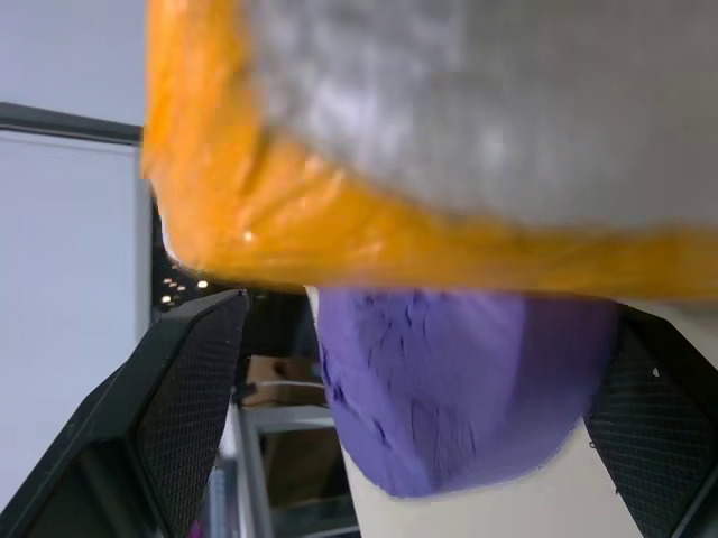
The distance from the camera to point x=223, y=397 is 8.8 centimetres.
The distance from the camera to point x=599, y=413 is 8.0 centimetres.
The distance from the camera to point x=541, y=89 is 5.2 centimetres.
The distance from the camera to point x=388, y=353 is 9.2 centimetres.
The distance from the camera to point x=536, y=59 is 5.1 centimetres.
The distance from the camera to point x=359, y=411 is 10.5 centimetres.
